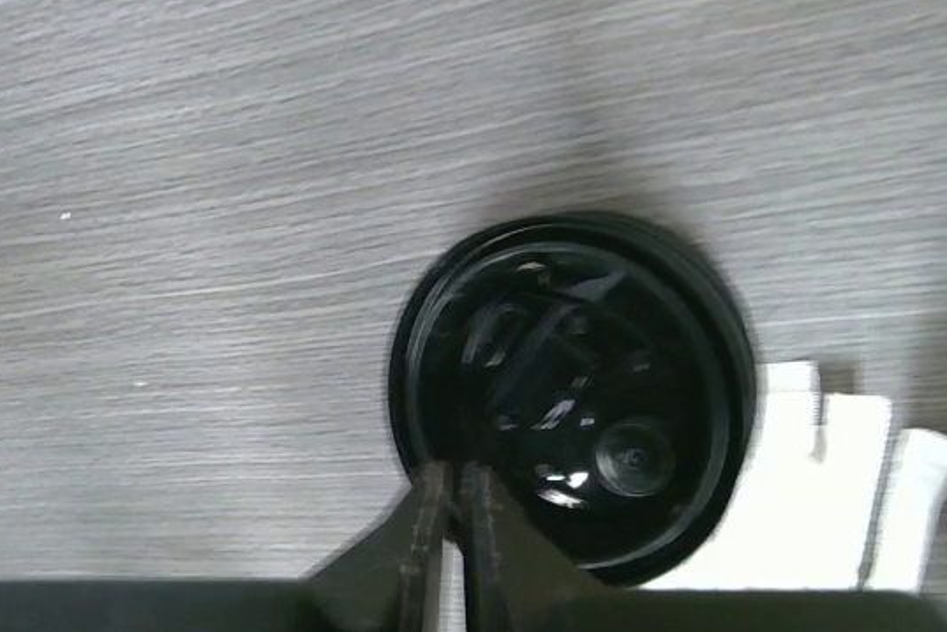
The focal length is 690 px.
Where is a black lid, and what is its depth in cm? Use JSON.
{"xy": [575, 353], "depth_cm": 16.2}
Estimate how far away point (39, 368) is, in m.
0.272
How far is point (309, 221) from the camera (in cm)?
21.9
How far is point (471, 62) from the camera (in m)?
0.189
